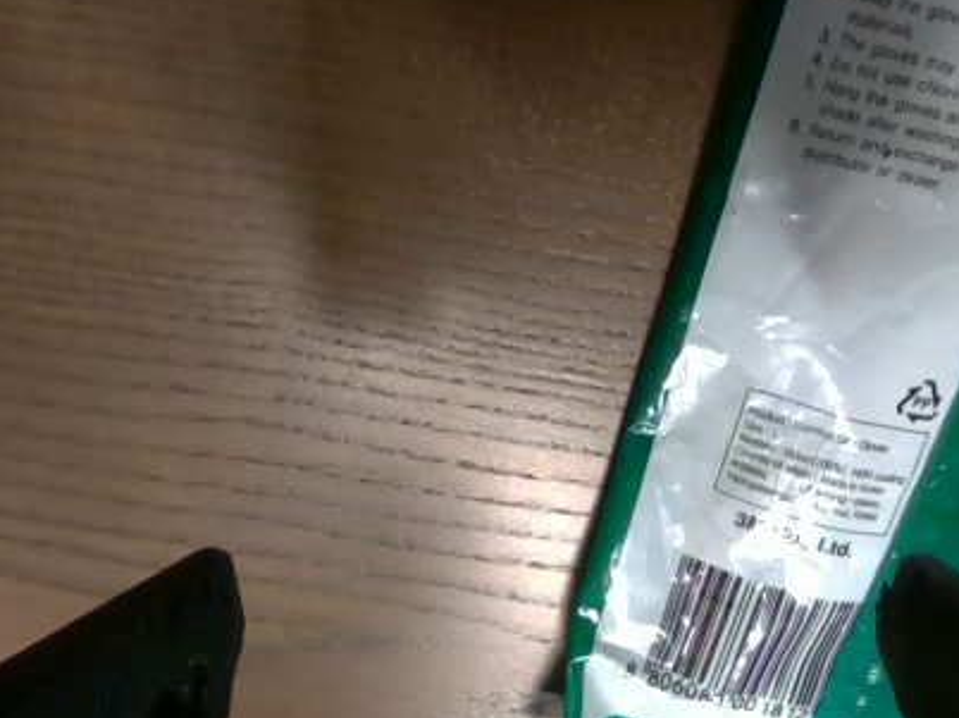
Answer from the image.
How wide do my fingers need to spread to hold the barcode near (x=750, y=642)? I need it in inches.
1.4
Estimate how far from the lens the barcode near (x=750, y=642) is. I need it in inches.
6.0
